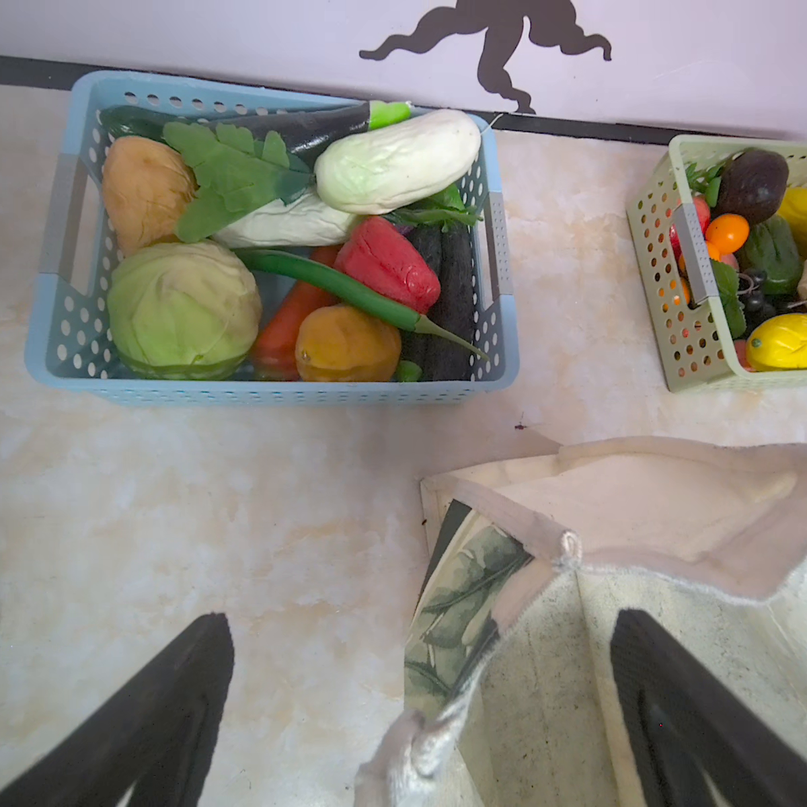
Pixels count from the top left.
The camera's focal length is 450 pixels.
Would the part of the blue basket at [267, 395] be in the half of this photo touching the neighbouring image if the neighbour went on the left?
yes
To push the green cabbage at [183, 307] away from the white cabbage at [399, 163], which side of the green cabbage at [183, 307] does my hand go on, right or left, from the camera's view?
right
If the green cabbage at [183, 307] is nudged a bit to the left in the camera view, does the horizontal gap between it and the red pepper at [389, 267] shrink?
no
